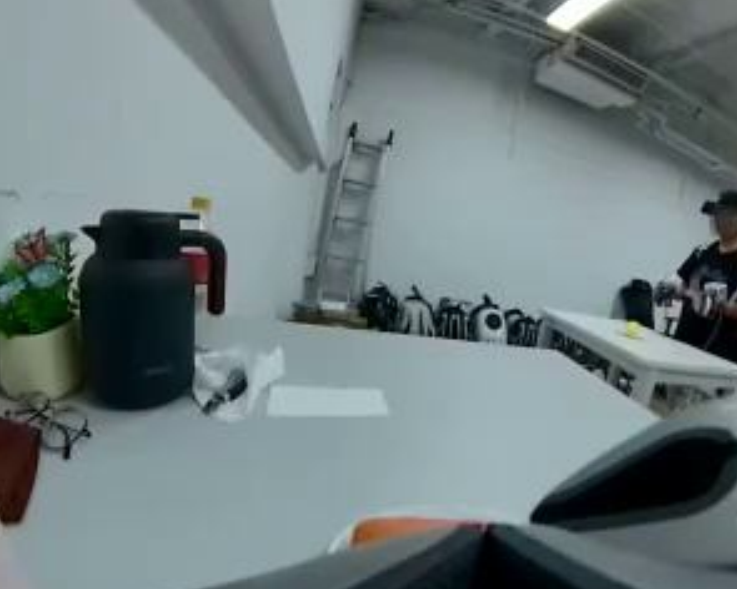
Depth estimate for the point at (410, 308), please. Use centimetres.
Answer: 310.5
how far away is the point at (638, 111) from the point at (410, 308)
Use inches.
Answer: 125.8
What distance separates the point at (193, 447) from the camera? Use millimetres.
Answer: 370
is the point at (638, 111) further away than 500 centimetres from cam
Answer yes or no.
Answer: No.
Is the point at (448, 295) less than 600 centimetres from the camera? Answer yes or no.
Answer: Yes.
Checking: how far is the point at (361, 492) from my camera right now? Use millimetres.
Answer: 326
